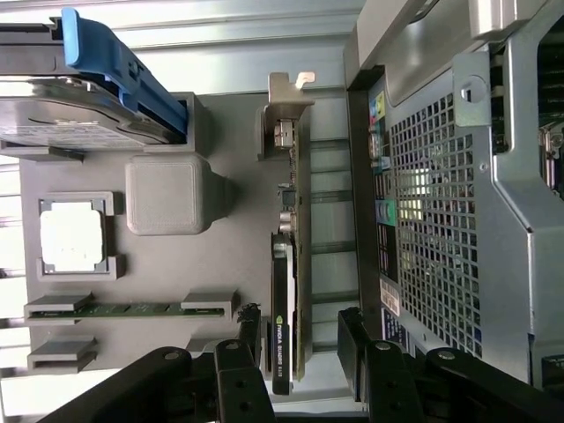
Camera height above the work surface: 26.8 cm.
